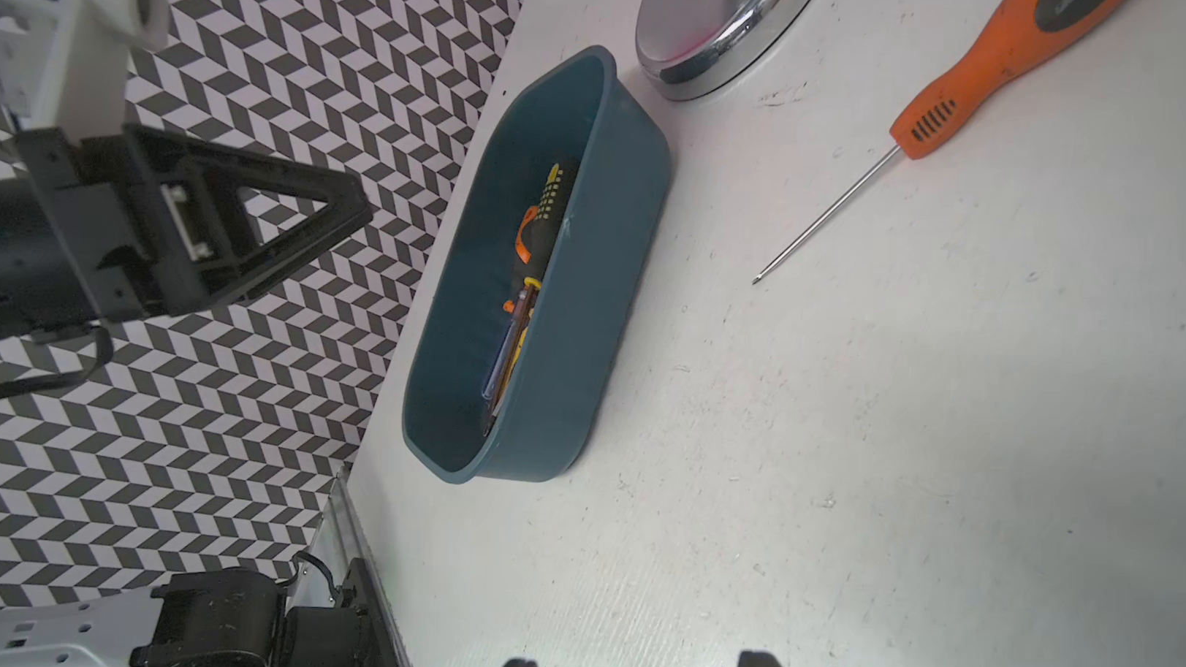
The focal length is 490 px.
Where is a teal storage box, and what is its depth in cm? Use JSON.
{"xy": [576, 118], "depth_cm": 33.0}
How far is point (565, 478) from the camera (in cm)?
28.6
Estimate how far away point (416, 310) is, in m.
0.572
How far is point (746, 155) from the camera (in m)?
0.251
